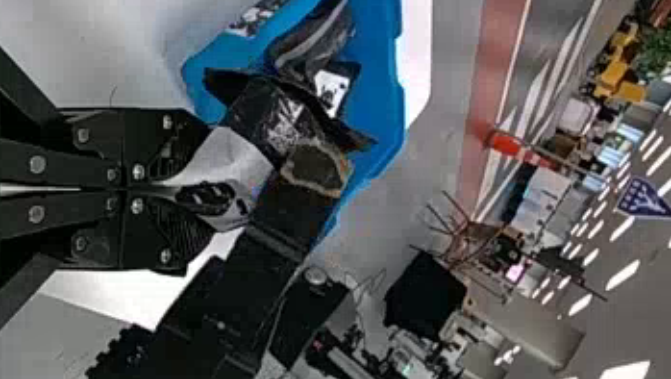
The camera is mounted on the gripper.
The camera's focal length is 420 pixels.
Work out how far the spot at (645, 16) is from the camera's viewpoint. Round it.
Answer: 826 cm
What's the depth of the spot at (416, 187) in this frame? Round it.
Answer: 377 cm
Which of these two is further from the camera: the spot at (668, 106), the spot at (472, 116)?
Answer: The spot at (668, 106)
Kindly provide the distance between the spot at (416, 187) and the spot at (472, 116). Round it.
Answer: 92 cm
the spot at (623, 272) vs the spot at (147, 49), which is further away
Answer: The spot at (623, 272)
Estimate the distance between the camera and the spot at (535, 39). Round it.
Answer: 423 cm
